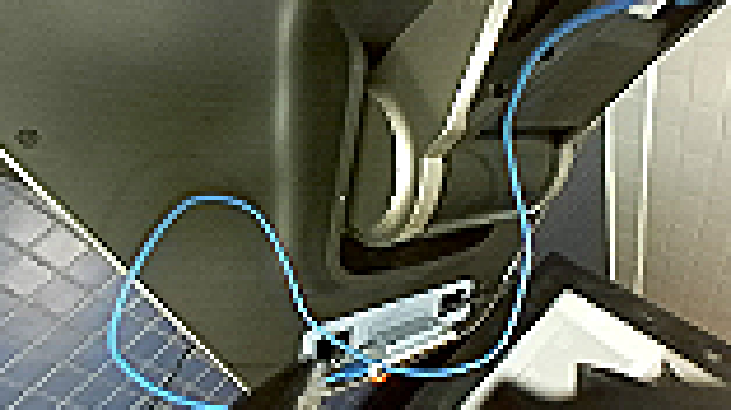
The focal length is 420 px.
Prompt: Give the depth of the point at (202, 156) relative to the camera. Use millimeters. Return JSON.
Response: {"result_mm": 271}

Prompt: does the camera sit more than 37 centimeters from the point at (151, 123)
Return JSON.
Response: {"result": false}

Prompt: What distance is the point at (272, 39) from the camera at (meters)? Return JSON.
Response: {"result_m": 0.28}

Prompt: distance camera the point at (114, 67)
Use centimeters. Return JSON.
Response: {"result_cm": 23}

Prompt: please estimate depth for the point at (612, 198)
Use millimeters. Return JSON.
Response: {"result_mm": 1459}

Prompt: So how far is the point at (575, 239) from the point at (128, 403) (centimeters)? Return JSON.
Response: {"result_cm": 140}

